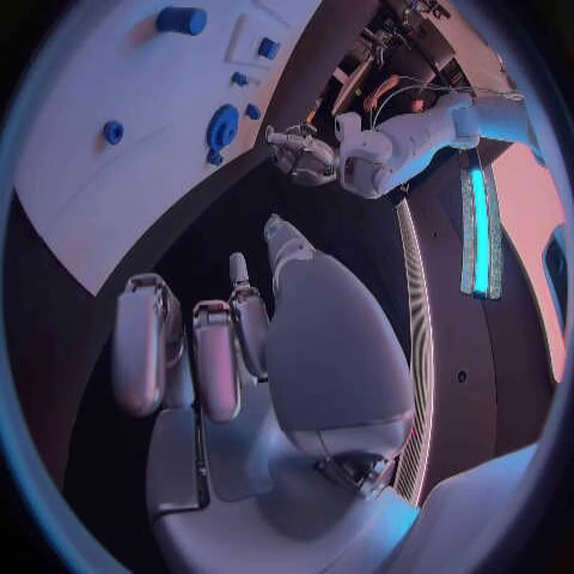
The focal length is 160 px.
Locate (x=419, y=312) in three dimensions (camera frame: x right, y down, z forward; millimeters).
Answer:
(1214, 186, 1118)

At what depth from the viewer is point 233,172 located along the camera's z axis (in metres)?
0.348

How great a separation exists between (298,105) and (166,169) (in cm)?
45.8

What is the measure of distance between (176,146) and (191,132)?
0.026m

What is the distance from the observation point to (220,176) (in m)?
0.301

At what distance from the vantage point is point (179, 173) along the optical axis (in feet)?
0.576

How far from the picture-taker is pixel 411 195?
1836mm

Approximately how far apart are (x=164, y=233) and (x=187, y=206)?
58mm

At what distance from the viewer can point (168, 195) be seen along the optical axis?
177 mm

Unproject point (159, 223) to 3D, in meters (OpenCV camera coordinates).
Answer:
(-0.187, -0.078, 0.197)

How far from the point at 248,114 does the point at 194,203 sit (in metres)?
0.165

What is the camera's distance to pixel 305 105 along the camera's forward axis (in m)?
0.434

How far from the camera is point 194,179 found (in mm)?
215

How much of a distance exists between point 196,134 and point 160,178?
6.5 centimetres

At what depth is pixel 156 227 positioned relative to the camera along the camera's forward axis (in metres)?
0.194

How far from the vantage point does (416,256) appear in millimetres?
1385

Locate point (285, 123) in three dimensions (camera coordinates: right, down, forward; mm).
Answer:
(10, -410, 409)
